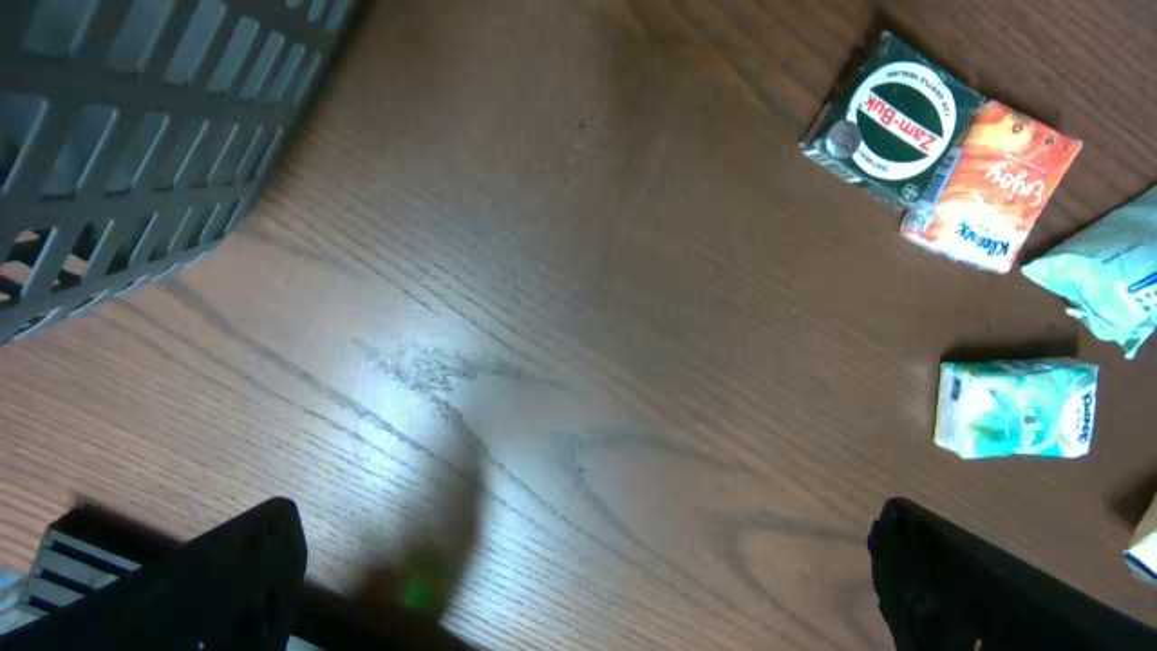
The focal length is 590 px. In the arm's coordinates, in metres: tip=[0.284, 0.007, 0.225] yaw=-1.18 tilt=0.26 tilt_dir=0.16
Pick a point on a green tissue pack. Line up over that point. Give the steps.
Green tissue pack: pixel (1015, 405)
Spot straight below the gripper: (555, 301)
Gap right in the image ~ 0.251 m
Gap up in the image ~ -0.052 m
Image right, in the arm's axes = (cos(yaw), sin(yaw)) = (cos(-1.18), sin(-1.18)) = (0.381, -0.925)
Image up, in the arm's axes = (-sin(yaw), cos(yaw)) = (0.925, 0.381)
Move = gap right * image right + gap up * image up = 0.251 * (0.381, -0.925) + (-0.052) * (0.925, 0.381) = (0.048, -0.252) m
Target = tip + move = (0.284, 0.007) + (0.048, -0.252) = (0.332, -0.245) m
Length of the move = sqrt(0.048**2 + (-0.252)**2) = 0.257 m
Lined up already (within 0.02 m)? 0.257 >= 0.02, so no
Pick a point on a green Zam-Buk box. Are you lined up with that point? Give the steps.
Green Zam-Buk box: pixel (890, 127)
Spot straight below the gripper: (555, 301)
Gap right in the image ~ 0.166 m
Gap up in the image ~ 0.093 m
Image right, in the arm's axes = (cos(yaw), sin(yaw)) = (cos(-1.18), sin(-1.18)) = (0.381, -0.925)
Image up, in the arm's axes = (-sin(yaw), cos(yaw)) = (0.925, 0.381)
Move = gap right * image right + gap up * image up = 0.166 * (0.381, -0.925) + 0.093 * (0.925, 0.381) = (0.149, -0.118) m
Target = tip + move = (0.284, 0.007) + (0.149, -0.118) = (0.433, -0.111) m
Length of the move = sqrt(0.149**2 + (-0.118)**2) = 0.190 m
Lined up (within 0.02 m)? 0.190 >= 0.02, so no
